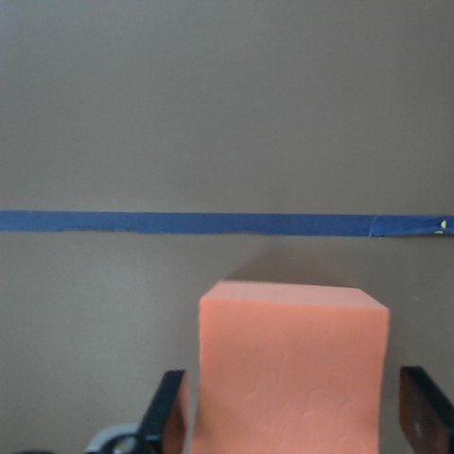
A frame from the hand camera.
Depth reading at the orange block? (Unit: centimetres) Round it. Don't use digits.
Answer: Fourteen centimetres
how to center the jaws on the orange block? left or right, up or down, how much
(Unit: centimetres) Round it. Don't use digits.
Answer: Zero centimetres left, two centimetres up
